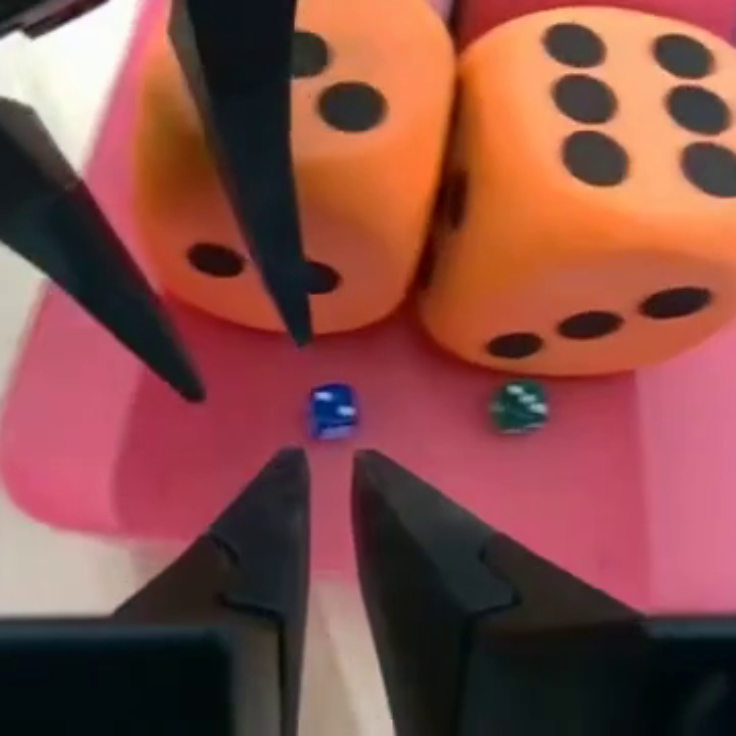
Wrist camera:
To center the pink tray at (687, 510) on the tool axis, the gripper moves 11.6 cm to the right and 5.7 cm down.
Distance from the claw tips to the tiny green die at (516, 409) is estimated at 11.4 cm.
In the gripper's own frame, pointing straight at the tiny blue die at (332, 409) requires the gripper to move down.
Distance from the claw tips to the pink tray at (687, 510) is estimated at 15.2 cm.
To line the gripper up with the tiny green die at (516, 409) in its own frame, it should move 6.3 cm to the right and 2.9 cm down.
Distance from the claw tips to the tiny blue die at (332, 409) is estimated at 9.4 cm.
